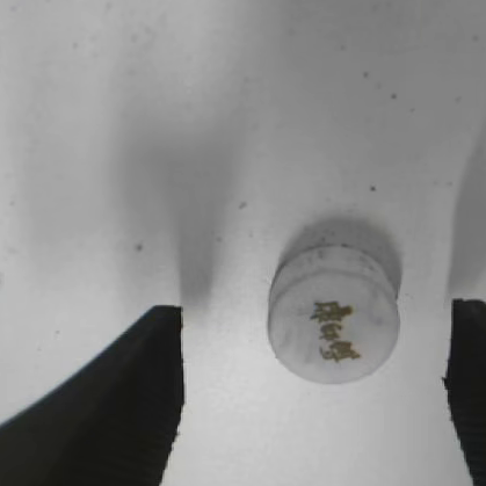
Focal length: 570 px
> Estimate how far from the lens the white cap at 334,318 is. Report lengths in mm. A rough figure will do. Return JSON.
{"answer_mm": 119}
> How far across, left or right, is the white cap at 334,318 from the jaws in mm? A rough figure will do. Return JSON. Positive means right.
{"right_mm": 3}
